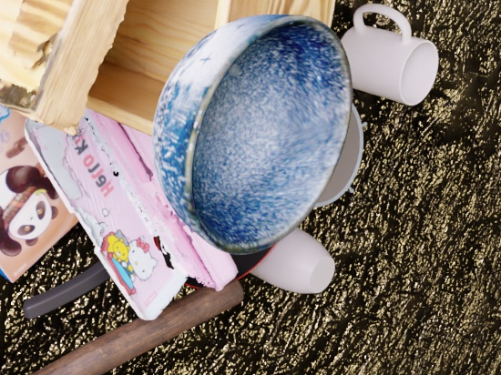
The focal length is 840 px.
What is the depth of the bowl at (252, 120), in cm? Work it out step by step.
Edge pixels: (250, 16), (250, 253)
Actual span ≈ 11.4 cm
Apparent span = 253 - 16 = 237 px
Depth = focal length × actual span / apparent span = 840 × 11.4 / 237 = 40.4 cm
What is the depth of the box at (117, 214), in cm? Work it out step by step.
Edge pixels: (27, 119), (162, 310)
Actual span ≈ 19.0 cm
Apparent span = √((162 - 27)² + (310 - 119)²) = 234 px
Depth = focal length × actual span / apparent span = 840 × 19.0 / 234 = 68.2 cm
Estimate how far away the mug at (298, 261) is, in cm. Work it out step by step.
Edge pixels: (317, 240), (274, 286)
Actual span ≈ 7.1 cm
Apparent span = √((317 - 274)² + (286 - 240)²) = 63 px
Depth = focal length × actual span / apparent span = 840 × 7.1 / 63 = 94.7 cm
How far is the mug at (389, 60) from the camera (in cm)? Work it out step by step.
Edge pixels: (389, 6), (389, 99)
Actual span ≈ 10.4 cm
Apparent span = 99 - 6 = 93 px
Depth = focal length × actual span / apparent span = 840 × 10.4 / 93 = 93.9 cm
